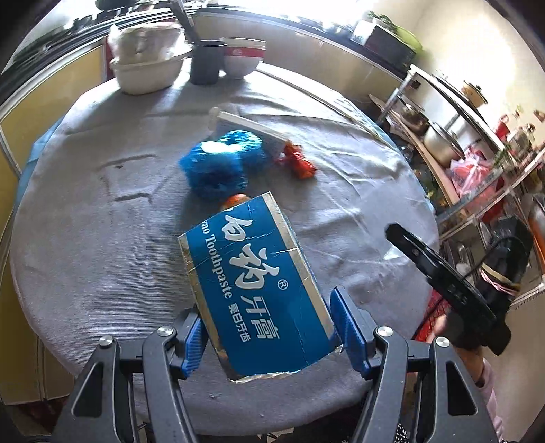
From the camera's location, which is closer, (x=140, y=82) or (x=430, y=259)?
(x=430, y=259)

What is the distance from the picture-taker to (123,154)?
0.786 feet

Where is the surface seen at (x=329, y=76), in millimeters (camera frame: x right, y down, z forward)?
(418, -1074, 1260)

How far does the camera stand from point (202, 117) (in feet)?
1.069

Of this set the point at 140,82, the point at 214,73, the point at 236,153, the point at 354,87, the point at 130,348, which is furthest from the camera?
the point at 354,87

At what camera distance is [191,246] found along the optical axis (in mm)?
104

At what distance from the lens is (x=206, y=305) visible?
92 millimetres

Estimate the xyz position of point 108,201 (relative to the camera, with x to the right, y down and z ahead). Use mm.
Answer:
(-199, -28, 200)

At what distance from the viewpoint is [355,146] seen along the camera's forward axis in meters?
0.422

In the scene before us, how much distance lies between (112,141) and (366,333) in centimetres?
38.1

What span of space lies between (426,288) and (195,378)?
13.81 inches

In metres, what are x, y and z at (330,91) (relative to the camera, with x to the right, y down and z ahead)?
(0.194, -0.439, 0.596)

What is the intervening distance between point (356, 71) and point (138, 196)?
5.434 feet

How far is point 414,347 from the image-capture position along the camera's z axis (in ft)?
0.211

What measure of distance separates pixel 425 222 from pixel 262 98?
17.15 inches

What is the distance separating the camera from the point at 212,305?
0.091 m

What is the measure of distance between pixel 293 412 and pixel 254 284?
0.167 metres

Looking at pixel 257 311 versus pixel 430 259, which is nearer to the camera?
pixel 257 311

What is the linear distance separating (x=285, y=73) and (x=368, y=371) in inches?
29.42

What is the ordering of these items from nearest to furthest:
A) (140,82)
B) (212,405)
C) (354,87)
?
(212,405) < (140,82) < (354,87)

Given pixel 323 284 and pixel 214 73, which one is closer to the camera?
pixel 323 284

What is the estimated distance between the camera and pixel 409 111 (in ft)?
2.475

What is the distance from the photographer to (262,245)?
101mm
